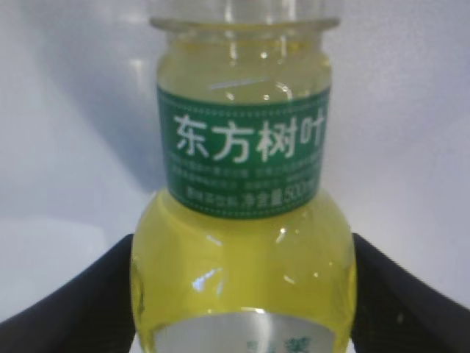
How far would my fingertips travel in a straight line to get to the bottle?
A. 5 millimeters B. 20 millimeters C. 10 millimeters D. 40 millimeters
D.
